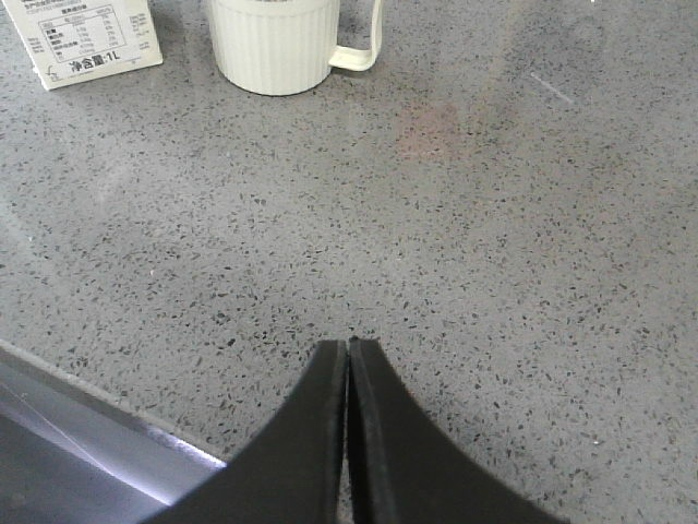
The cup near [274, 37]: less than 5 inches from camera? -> Nope
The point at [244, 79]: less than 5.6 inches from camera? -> Nope
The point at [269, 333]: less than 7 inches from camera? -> Nope
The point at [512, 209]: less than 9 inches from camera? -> Nope
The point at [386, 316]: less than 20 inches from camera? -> Yep
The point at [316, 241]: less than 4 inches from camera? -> Nope
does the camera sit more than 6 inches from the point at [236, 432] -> Yep
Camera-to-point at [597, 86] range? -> 14.1 inches
